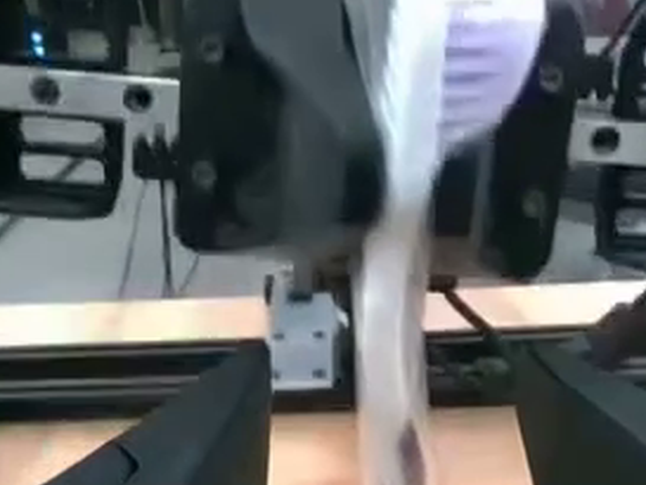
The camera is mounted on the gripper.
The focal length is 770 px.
> Can you measure the wrapped toothbrush seen at 389,311 to the spot at 273,230 (m)? Roughly is fine.
0.04 metres
> How far from the camera would you say the spot at 621,483 is (m)? Roughly is fine.
0.08 metres
> Please estimate how far the spot at 621,216 lies from the spot at 363,320. Report lengths in m. Roughly is fine.
0.10 metres
